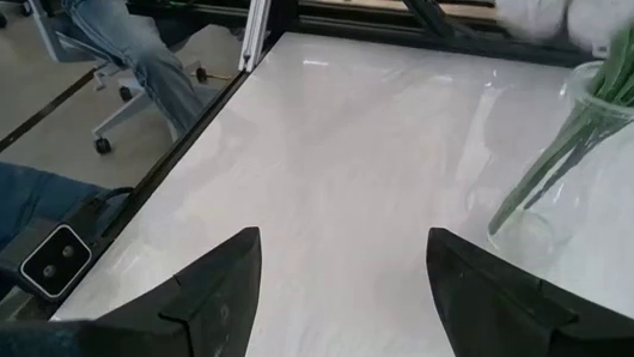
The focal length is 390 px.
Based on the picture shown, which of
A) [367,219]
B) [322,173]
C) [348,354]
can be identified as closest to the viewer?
[348,354]

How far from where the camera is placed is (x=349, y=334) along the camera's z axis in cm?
26.0

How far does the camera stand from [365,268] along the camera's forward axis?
0.960 ft

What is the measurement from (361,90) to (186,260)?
268 mm

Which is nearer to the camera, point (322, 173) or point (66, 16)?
point (322, 173)

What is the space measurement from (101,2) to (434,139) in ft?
3.666

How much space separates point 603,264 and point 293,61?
0.385m

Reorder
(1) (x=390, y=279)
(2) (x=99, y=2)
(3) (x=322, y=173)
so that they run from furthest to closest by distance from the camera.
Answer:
1. (2) (x=99, y=2)
2. (3) (x=322, y=173)
3. (1) (x=390, y=279)

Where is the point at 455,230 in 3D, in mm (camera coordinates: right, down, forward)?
(111, 42, 312)

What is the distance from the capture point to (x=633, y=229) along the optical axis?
0.304 metres

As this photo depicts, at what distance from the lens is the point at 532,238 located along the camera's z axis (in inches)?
11.93

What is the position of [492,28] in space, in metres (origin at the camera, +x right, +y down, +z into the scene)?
(0.227, -0.195, 0.503)

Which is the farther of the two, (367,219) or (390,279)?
(367,219)

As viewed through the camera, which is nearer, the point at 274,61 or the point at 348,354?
the point at 348,354

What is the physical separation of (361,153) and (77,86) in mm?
2040

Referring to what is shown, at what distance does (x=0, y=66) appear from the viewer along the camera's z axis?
2.101 m

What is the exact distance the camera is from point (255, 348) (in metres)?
0.257

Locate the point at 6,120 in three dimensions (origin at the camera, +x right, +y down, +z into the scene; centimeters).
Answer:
(-145.1, -27.1, 176.6)

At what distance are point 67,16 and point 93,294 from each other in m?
1.228

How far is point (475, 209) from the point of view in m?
0.325

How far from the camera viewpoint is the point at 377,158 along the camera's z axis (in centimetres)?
37.1

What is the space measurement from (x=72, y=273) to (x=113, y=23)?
1032 millimetres

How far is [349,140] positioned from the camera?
0.390 m
